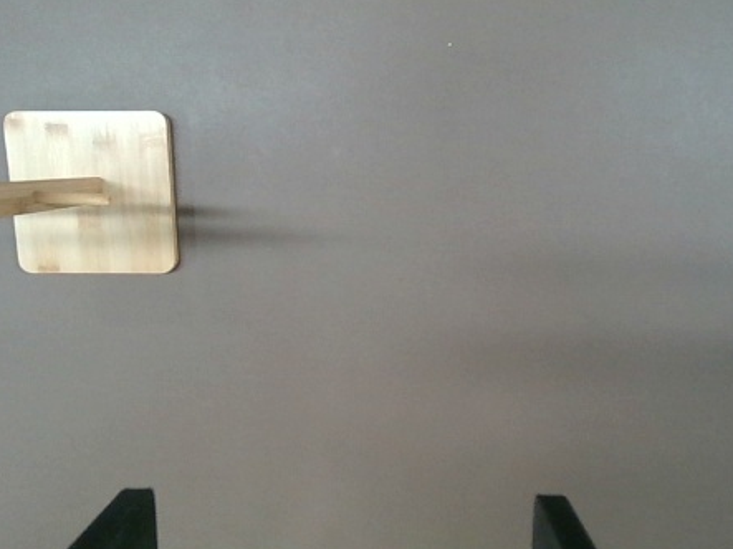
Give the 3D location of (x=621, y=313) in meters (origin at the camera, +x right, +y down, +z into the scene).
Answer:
(0.266, 0.041, 0.659)

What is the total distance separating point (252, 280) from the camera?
2.175 feet

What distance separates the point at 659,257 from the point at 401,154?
0.285 m

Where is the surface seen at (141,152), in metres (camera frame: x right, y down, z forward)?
(-0.220, -0.119, 0.635)

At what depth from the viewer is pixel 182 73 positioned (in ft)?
2.064

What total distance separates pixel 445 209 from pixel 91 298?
37.6cm

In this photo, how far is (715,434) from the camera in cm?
67.9

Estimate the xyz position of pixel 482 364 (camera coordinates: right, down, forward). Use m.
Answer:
(0.122, 0.095, 0.672)

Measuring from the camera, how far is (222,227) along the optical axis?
0.654m

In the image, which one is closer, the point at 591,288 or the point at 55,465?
the point at 591,288

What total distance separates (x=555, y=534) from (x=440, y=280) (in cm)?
53.3

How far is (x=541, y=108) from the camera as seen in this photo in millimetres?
626

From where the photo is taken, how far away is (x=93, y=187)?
0.618 m

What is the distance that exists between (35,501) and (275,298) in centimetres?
36.0

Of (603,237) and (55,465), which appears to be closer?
(603,237)

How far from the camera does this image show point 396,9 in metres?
0.614

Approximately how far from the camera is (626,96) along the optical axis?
24.47 inches

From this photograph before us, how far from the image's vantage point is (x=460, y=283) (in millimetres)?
658

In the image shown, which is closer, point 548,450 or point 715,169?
point 715,169

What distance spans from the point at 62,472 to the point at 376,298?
39.7cm

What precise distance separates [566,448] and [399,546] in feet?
0.709
